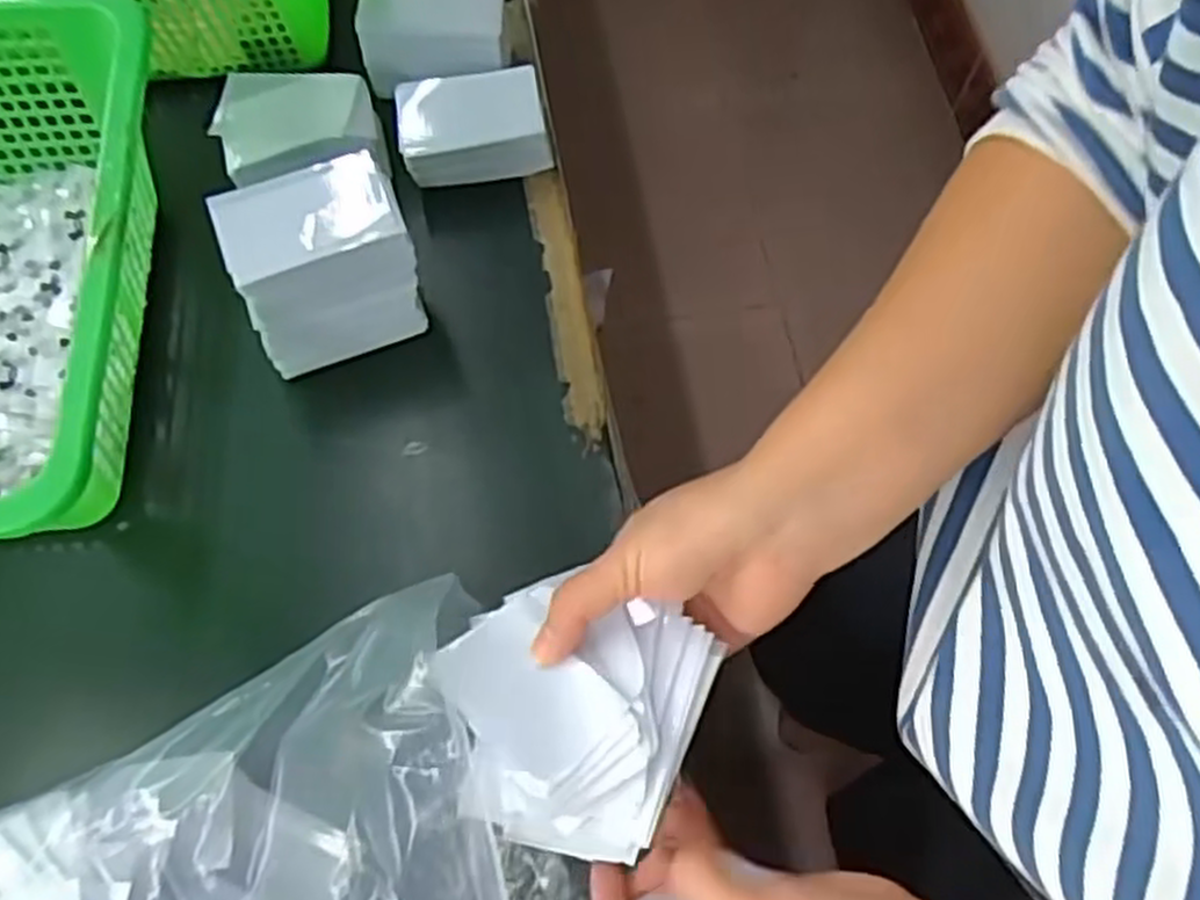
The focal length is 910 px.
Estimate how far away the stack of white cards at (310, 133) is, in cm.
58.2
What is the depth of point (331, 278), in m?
0.486
